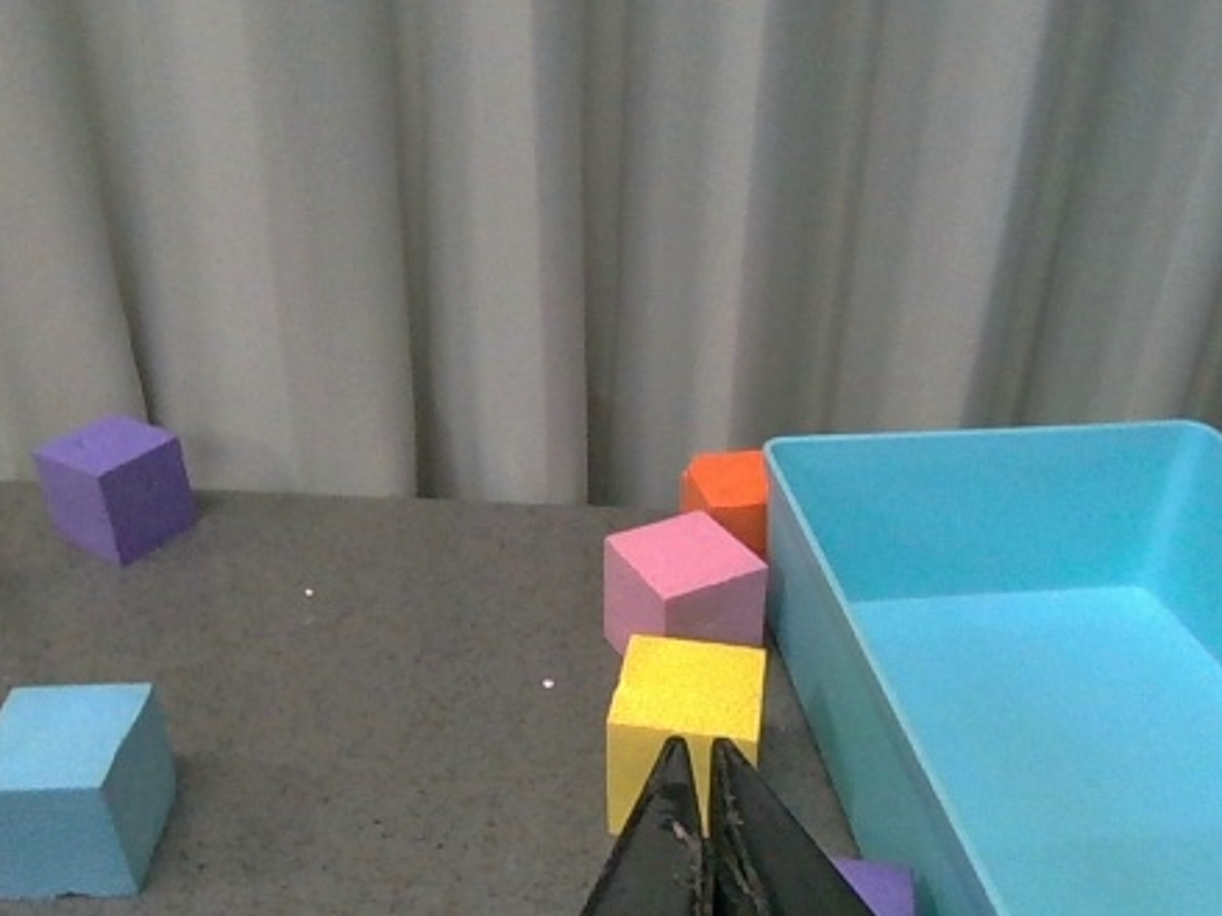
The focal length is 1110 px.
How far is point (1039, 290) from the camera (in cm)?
68.6
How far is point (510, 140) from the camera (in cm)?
59.7
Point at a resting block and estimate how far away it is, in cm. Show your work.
Position in the image: (115, 483)
Edge pixels: (96, 421), (140, 556)
Apparent span = √((140 - 96)² + (556 - 421)²) = 142 px
Actual span ≈ 8.6 cm
Distance = focal length · actual span / apparent span = 1110 · 8.6 / 142 = 67.2 cm
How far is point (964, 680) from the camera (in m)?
0.543
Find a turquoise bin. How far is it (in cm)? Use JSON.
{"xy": [1148, 719], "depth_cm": 51.7}
